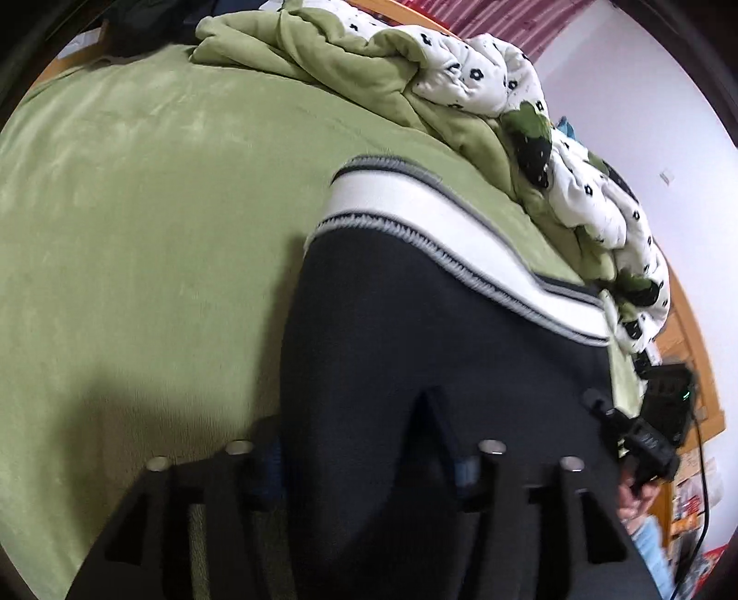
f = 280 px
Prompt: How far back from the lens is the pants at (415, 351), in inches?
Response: The camera is 5.0in from the pants at (415, 351).

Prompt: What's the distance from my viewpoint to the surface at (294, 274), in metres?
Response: I'd say 0.161m.

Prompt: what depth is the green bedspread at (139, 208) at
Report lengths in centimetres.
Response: Its depth is about 12.6cm.

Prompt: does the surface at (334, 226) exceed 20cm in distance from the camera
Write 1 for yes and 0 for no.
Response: 0

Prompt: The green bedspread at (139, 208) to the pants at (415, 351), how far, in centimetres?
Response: Best guess: 18.6cm.

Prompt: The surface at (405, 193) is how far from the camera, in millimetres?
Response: Close to 134mm.

